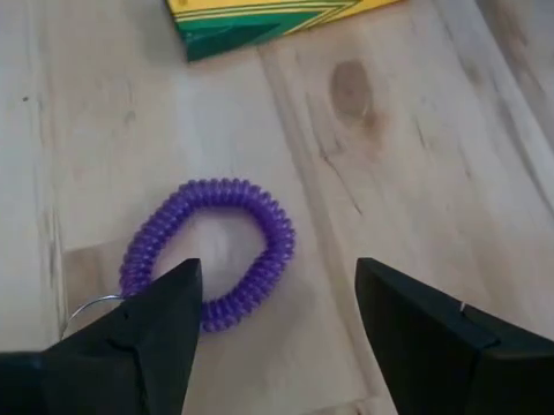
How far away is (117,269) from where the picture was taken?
0.12 meters

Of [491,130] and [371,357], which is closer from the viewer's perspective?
[371,357]

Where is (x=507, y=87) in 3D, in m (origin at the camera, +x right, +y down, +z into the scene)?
(0.090, -0.048, 0.153)

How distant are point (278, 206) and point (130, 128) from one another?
0.200 feet

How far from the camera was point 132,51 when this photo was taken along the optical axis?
142mm

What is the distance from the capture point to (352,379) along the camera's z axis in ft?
0.38

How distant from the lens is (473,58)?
156 mm

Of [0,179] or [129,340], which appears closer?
[129,340]

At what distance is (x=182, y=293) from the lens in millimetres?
80

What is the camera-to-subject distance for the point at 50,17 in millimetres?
144

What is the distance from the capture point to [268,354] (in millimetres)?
114

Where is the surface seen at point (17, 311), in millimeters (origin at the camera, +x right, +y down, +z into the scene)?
(-81, 33, 110)

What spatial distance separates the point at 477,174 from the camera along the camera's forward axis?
14.0 cm

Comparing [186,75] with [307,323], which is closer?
[307,323]

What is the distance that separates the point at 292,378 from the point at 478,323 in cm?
6.2

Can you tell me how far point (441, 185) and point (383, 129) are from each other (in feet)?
0.09

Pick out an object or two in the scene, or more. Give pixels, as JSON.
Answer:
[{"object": "purple coil band", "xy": [222, 247]}, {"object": "metal ring", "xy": [88, 311]}]

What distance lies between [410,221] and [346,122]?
0.140 ft
